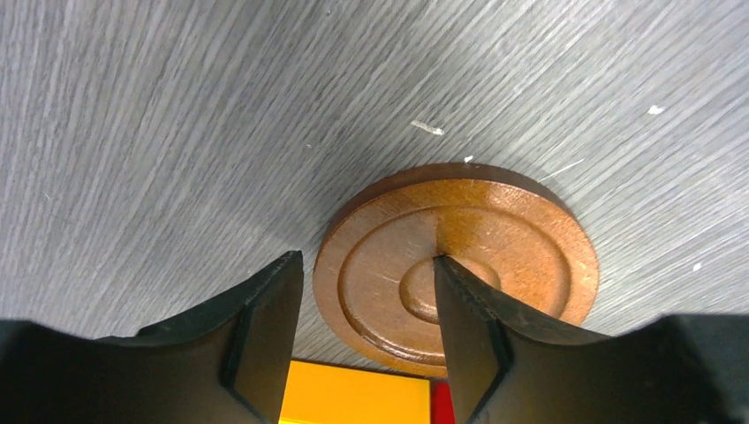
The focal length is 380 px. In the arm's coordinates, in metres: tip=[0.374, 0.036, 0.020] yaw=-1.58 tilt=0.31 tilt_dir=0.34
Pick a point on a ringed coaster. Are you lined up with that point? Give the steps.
Ringed coaster: at (472, 212)
Going straight down, the gripper lands at: (367, 260)
Gap right in the picture: about 0.037 m
Gap up in the picture: about 0.026 m
Picture right, in the arm's axes = (cos(yaw), sin(yaw)) = (cos(-1.58), sin(-1.58)) = (-0.009, -1.000)
Picture up, in the arm's axes = (-sin(yaw), cos(yaw)) = (1.000, -0.009)
Move = gap right * picture right + gap up * picture up = 0.037 * (-0.009, -1.000) + 0.026 * (1.000, -0.009) = (0.026, -0.037) m
New position = tip + move = (0.374, 0.036) + (0.026, -0.037) = (0.400, -0.001) m
Distance to move = sqrt(0.026^2 + (-0.037)^2) = 0.045 m
Lined up (within 0.02 m)? 0.045 >= 0.02, so no
